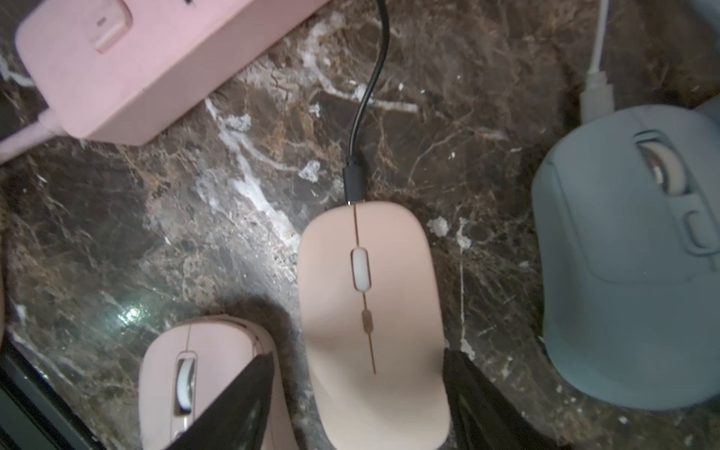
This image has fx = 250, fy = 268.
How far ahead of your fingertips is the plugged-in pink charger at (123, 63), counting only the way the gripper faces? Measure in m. 0.043
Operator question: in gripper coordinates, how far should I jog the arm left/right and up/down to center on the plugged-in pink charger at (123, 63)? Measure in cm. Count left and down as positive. (+8.7, -9.6)
